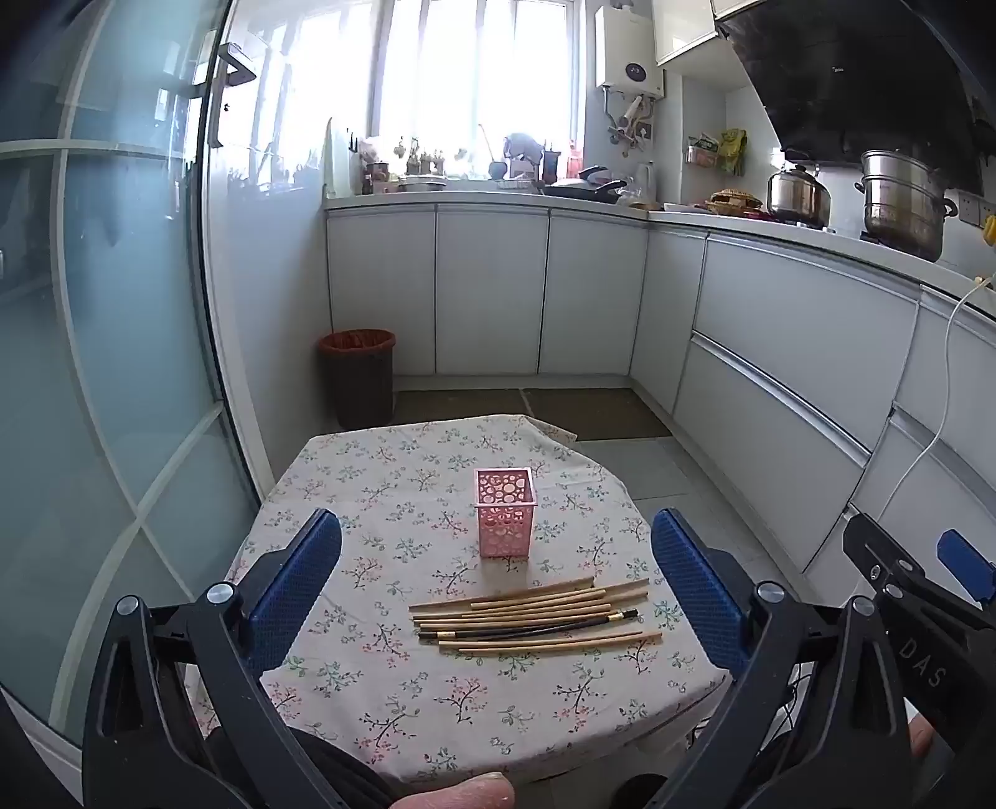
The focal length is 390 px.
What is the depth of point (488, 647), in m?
0.36
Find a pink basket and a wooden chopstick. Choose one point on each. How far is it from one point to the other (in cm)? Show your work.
Pink basket: at (506, 493), depth ≈ 51.4 cm
Wooden chopstick: at (496, 647), depth ≈ 36.4 cm
Difference across the image ≈ 14.8 cm
Depth difference = 51.4 - 36.4 = 15.0 cm
Total distance = √(difference across the image² + depth difference²) = √(14.8² + 15.0²) = 21.1 cm
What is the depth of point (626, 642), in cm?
36.5
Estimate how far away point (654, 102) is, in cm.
138.5
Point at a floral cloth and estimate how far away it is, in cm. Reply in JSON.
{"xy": [358, 681], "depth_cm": 30.7}
